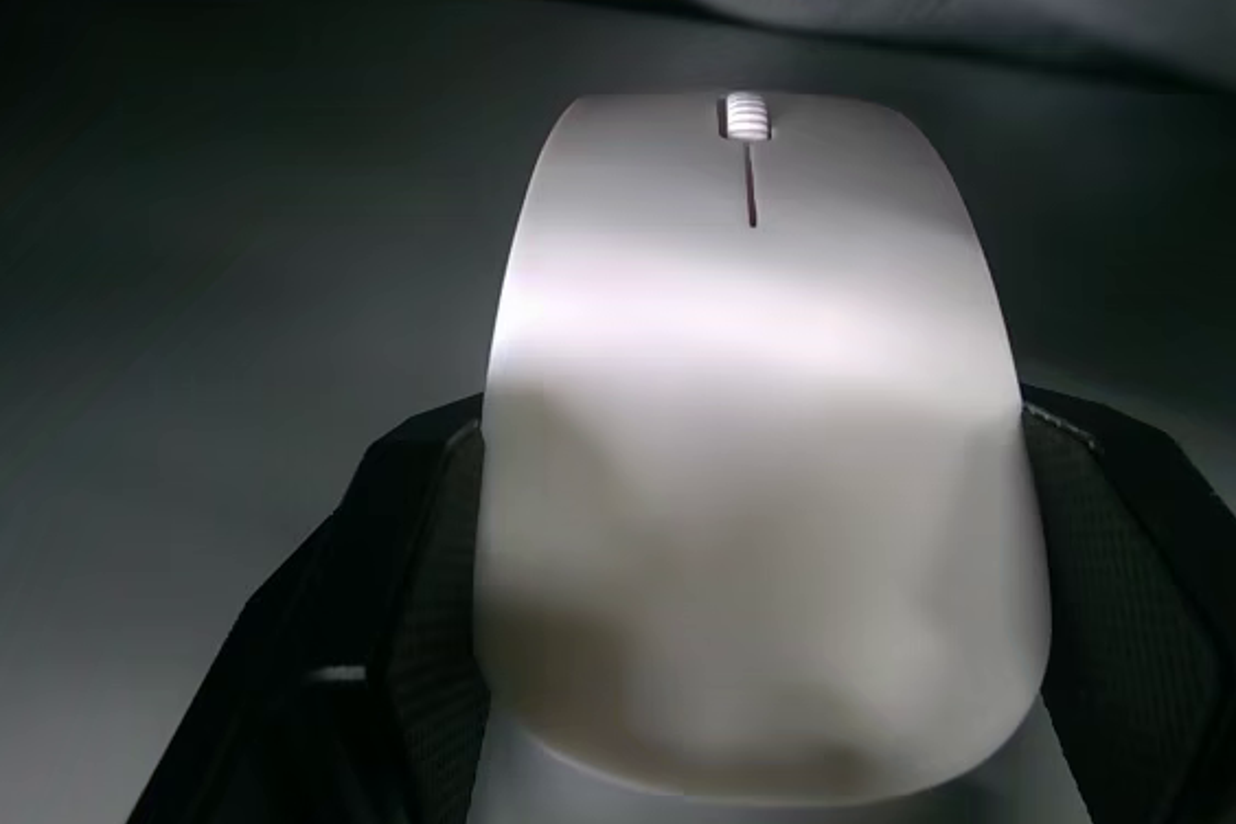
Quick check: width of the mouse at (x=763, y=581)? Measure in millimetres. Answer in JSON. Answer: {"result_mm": 53}
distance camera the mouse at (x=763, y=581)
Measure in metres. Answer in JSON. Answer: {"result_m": 0.078}
